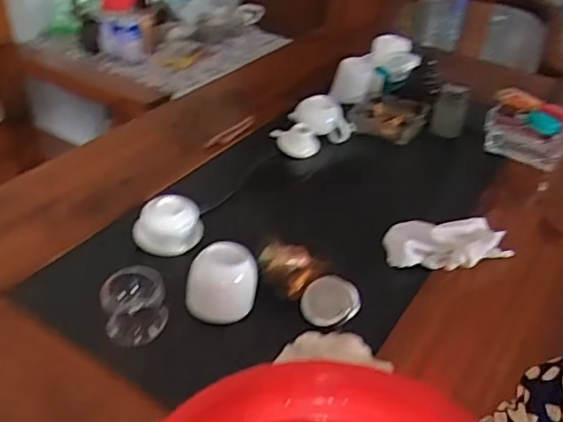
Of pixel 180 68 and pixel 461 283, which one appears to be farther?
pixel 180 68

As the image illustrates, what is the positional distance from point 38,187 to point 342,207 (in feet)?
1.561

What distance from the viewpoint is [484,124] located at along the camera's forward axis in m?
0.988

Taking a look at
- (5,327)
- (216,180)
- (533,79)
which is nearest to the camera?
(5,327)

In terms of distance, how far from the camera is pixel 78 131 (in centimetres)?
152.6

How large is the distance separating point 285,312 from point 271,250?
2.97 inches

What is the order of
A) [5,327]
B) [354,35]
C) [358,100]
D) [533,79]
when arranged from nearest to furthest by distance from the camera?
1. [5,327]
2. [358,100]
3. [533,79]
4. [354,35]

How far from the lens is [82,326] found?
65.3 centimetres

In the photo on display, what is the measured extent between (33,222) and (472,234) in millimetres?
573

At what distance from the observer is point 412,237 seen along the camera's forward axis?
72.2 cm

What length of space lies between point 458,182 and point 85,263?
24.29 inches

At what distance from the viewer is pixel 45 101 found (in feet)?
4.828

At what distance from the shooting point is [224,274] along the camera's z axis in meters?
0.615

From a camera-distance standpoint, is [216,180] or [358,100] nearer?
[216,180]

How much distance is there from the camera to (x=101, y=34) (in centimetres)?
156.5

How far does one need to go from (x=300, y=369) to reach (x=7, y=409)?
11.00 inches

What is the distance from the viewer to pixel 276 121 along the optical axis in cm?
98.4

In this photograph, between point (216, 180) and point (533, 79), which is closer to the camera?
point (216, 180)

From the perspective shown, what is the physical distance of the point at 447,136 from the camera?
101.5 cm

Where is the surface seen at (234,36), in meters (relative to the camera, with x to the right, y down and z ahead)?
(-0.145, -0.541, 1.745)

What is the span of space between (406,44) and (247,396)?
90.6 centimetres

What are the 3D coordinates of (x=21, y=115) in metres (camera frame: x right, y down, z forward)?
(-0.690, -0.254, 1.499)

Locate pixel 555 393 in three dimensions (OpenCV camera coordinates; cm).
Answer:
(15.6, 10.4, 32.1)
